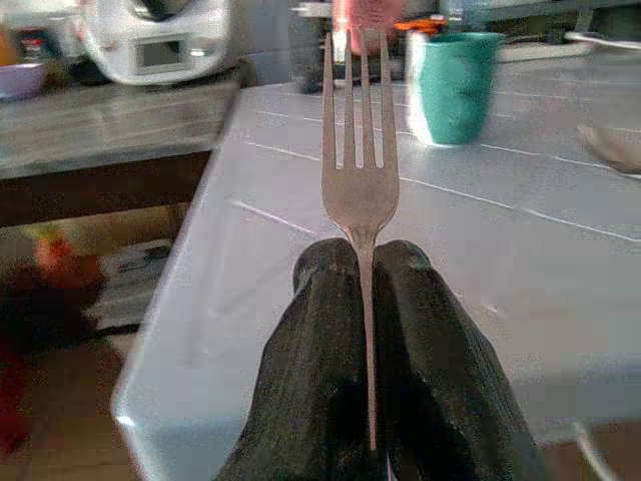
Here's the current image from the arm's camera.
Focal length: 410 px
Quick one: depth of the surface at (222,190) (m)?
approximately 0.339 metres
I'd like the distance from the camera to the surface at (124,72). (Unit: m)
approximately 0.805 metres
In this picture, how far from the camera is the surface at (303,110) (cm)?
approximately 55.3 centimetres
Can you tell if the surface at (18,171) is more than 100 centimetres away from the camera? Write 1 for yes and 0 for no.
0
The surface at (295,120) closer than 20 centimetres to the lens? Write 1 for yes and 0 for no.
0
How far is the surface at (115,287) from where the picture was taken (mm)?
approximately 1035 millimetres
